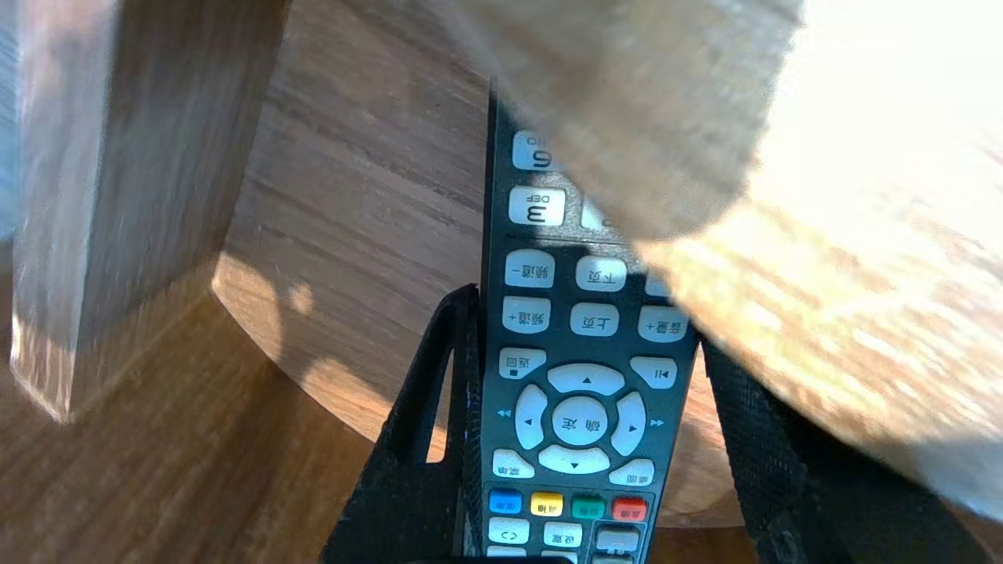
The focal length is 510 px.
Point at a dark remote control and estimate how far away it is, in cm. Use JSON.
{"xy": [584, 376], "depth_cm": 10.7}
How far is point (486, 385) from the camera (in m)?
0.11
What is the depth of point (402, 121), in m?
0.14
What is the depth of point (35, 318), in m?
0.11
